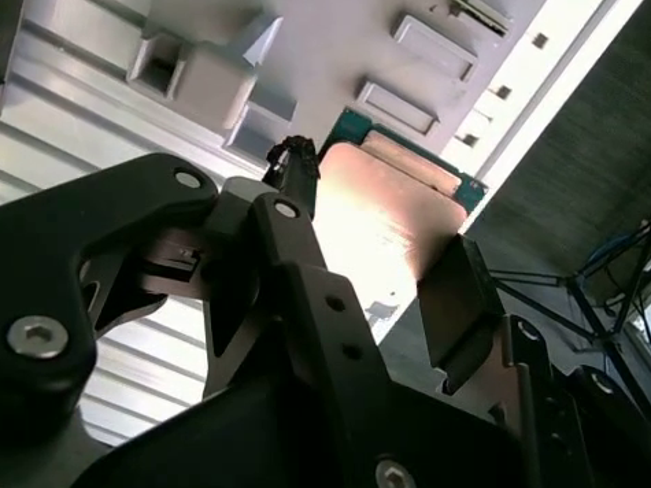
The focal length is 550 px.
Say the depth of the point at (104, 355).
It's about 20.0 in away.

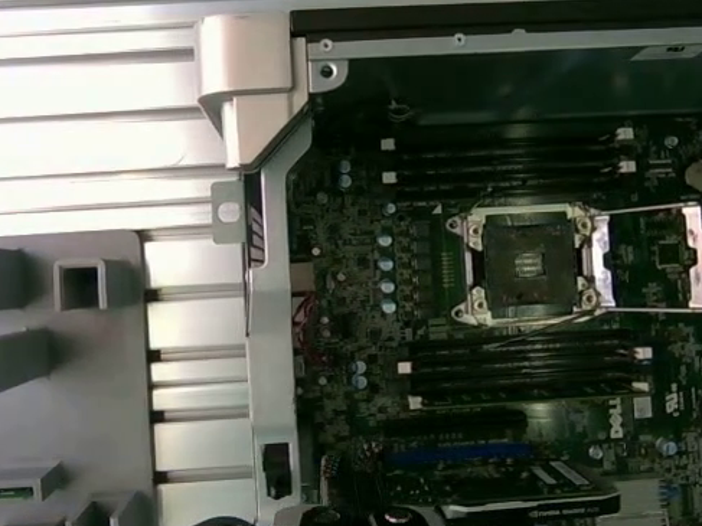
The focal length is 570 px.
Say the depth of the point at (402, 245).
It's about 14.2 in away.

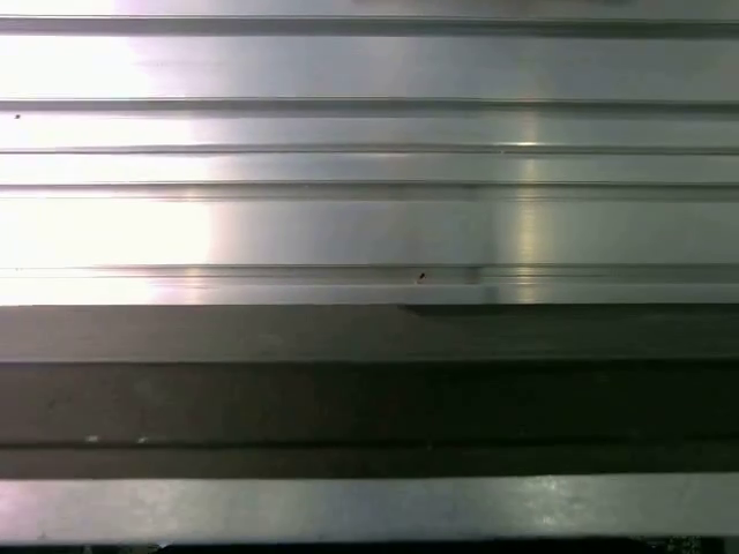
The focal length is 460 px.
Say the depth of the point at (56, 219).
It's about 8.5 in away.

